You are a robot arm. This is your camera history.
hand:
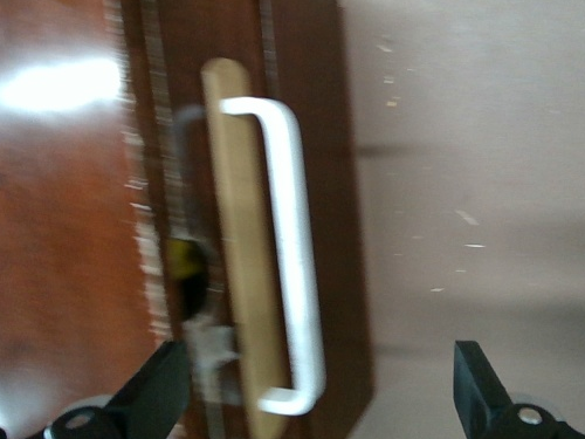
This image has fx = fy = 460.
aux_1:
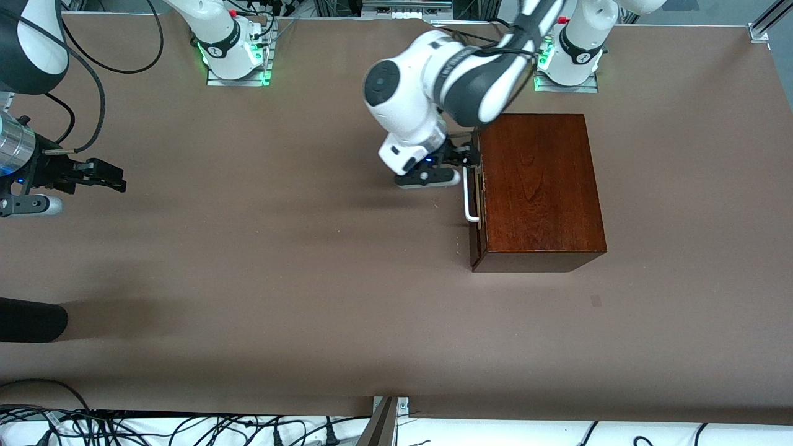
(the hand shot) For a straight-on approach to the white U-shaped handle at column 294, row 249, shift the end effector 16 mm left and 28 mm up.
